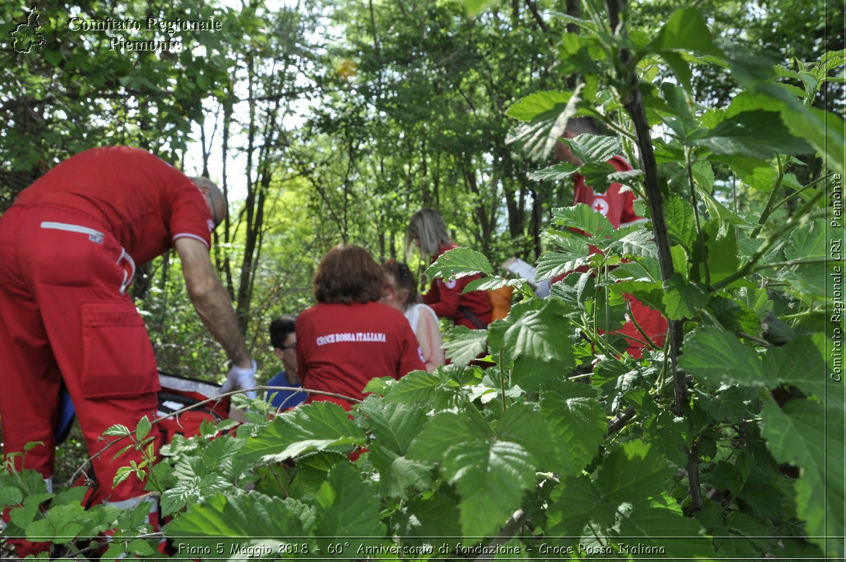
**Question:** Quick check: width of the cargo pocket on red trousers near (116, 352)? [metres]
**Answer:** That'd be about 0.186 m.

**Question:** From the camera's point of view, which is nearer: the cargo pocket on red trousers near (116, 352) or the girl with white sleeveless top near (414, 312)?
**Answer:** It's the cargo pocket on red trousers.

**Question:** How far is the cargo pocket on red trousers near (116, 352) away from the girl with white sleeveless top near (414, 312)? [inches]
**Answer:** Roughly 62.1 in in a straight line.

